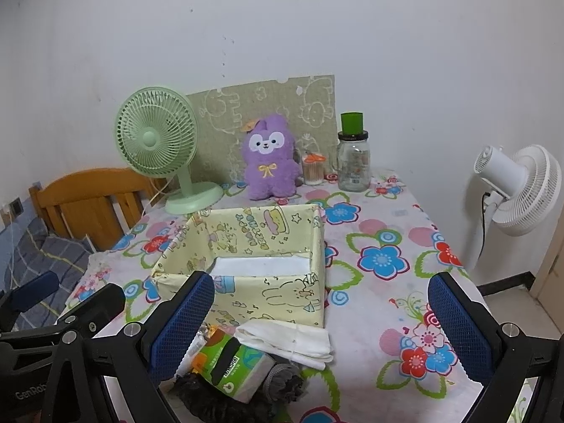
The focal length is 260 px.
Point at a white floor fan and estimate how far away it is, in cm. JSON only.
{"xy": [524, 182], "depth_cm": 55.7}
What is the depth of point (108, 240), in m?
0.795
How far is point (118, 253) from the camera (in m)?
0.436
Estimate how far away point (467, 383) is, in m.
0.187
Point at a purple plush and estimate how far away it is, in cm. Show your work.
Position in the image: (272, 171)
Endpoints: (243, 159), (293, 154)
Apparent size = sqrt((293 - 243)**2 + (159 - 154)**2) = 50 px
Actual size ~ 12.5 cm
Depth = focal length * actual size / apparent size = 260 * 12.5 / 50 = 65.0 cm
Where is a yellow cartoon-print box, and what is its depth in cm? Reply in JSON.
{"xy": [262, 256], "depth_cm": 39.5}
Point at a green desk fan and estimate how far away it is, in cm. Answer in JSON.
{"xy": [155, 127], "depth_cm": 45.0}
